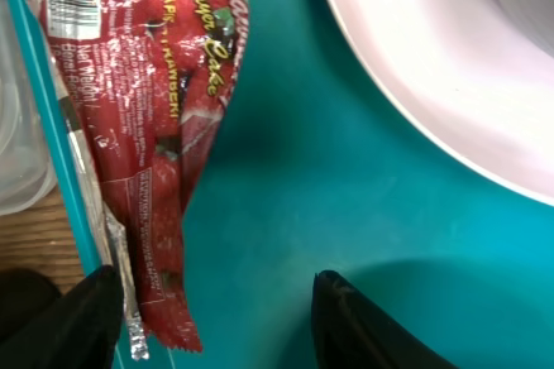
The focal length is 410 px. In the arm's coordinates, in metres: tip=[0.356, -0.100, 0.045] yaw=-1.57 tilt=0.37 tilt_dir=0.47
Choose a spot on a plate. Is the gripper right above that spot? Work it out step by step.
Plate: pixel (516, 115)
Spot straight below the gripper: (239, 222)
Error right in the picture ≈ 0.080 m
Error up in the picture ≈ 0.040 m
Picture right, in the arm's axes = (cos(yaw), sin(yaw)) = (cos(-1.57), sin(-1.57)) = (0.001, -1.000)
Picture up, in the arm's axes = (-sin(yaw), cos(yaw)) = (1.000, 0.001)
Move = error right × picture right + error up × picture up = 0.080 × (0.001, -1.000) + 0.040 × (1.000, 0.001) = (0.040, -0.080) m
Goal = tip + move = (0.356, -0.100) + (0.040, -0.080) = (0.396, -0.180) m
Distance to move = √(0.040² + (-0.080)²) = 0.089 m
Lined up (within 0.02 m)? 0.089 ≥ 0.02, so no
